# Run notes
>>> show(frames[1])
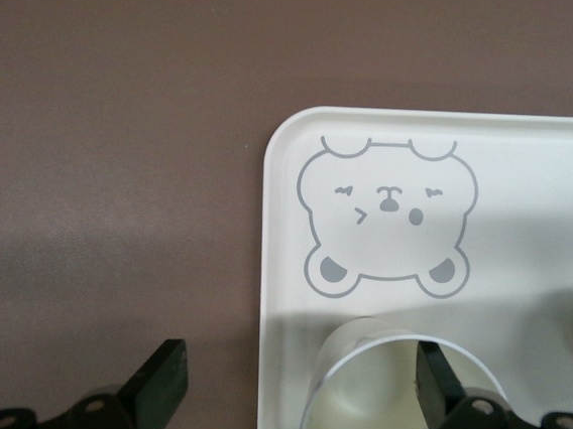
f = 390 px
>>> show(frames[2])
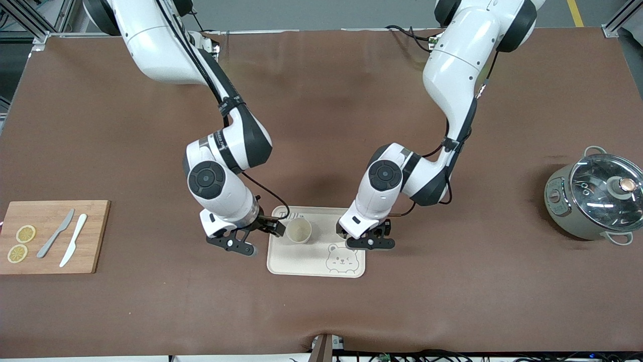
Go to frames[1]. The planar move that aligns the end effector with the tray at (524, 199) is 12.6 centimetres to the right and 6.5 centimetres up.
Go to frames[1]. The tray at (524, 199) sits 22.7 centimetres from the camera.
